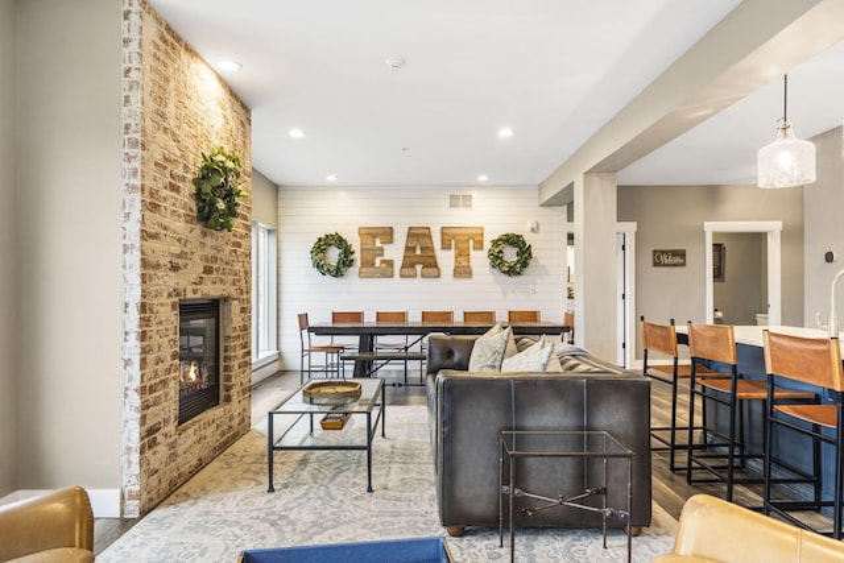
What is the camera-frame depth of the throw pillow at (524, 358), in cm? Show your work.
Edges: (502, 372), (553, 344)
Actual span across the view ~ 32.6 cm
Span in pixels = sqrt((553 - 502)**2 + (372 - 344)**2) = 58 px
Focal length ~ 470 px
Depth = focal length * actual span / span in pixels = 470 * 32.6 / 58 = 264.2 cm
